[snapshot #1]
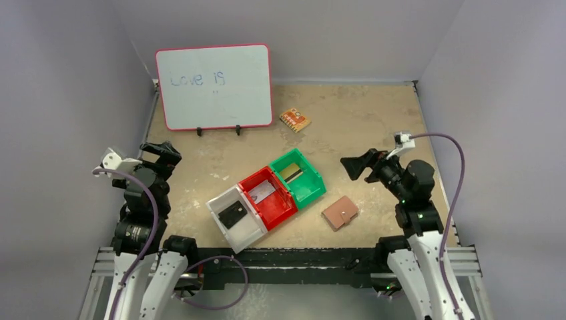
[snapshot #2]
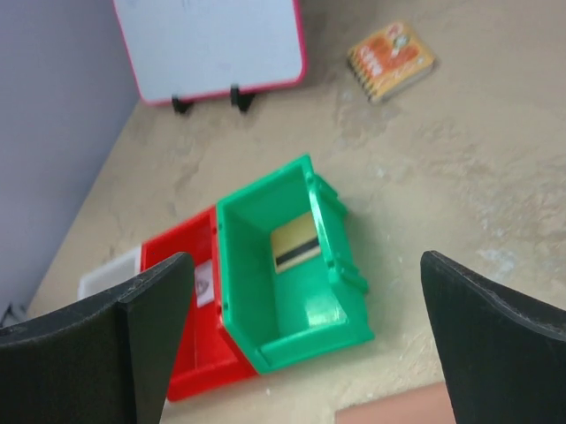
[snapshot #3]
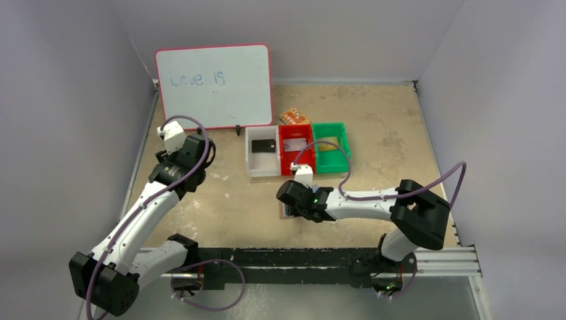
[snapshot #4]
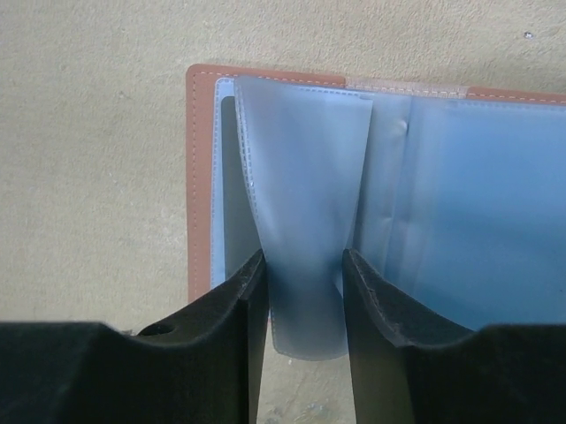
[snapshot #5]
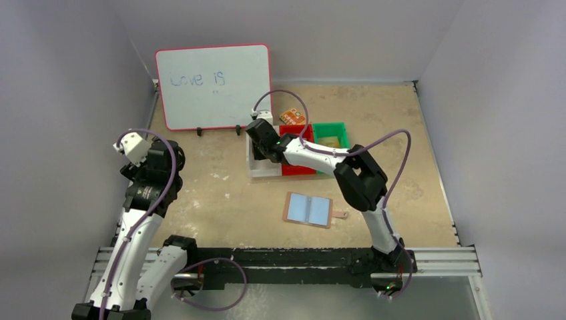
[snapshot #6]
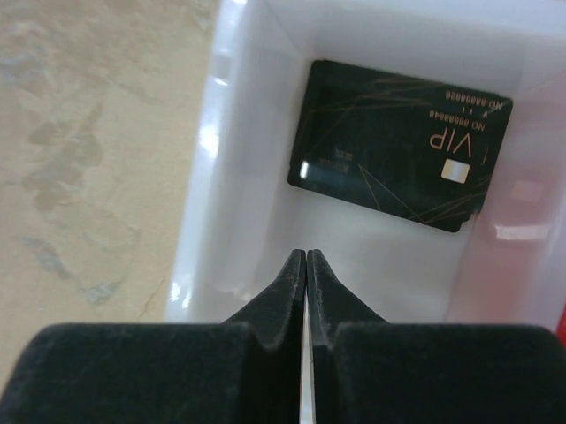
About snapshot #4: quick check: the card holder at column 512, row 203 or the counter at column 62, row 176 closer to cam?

The card holder, it seems.

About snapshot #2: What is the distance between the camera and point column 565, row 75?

Its depth is about 334 mm.

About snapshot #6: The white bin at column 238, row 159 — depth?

Depth: 137 mm.

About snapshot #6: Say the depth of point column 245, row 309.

Its depth is about 88 mm.

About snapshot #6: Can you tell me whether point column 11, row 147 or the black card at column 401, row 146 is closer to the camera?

The black card at column 401, row 146 is nearer the lens.

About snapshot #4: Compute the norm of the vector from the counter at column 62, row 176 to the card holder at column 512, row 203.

It's about 185 mm.

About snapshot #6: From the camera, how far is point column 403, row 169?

I'd say 177 mm.

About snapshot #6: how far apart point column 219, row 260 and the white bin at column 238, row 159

Around 38 mm, point to point.

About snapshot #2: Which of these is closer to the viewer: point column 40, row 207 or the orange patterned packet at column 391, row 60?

The orange patterned packet at column 391, row 60 is closer to the camera.

